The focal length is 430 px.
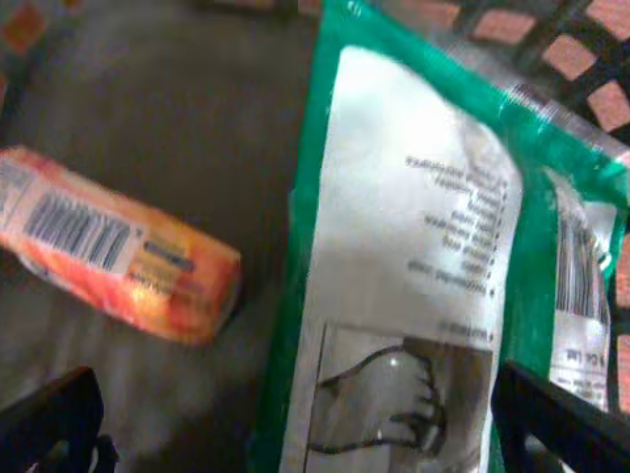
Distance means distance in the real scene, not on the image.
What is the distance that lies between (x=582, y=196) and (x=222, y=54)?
0.15 metres

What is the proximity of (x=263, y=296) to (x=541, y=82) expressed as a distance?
0.14m

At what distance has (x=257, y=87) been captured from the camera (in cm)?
17.7

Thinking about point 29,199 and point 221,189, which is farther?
point 221,189

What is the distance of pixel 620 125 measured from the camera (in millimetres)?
158

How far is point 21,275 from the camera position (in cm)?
15.3

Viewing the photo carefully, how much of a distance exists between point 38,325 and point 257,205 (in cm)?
9.3

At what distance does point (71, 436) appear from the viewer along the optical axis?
0.08 m

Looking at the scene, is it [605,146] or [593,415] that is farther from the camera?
[605,146]

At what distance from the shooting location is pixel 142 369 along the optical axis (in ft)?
0.51

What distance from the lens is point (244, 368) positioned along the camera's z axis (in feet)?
0.52

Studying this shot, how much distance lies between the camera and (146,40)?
174 mm

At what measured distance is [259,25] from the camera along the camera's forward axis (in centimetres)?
18.1

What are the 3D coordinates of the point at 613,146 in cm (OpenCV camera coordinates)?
(10.9, -3.3, 15.9)

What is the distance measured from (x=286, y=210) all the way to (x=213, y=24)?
86 millimetres

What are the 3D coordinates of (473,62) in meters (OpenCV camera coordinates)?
(0.064, -0.070, 0.174)

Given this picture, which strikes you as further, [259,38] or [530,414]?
[259,38]
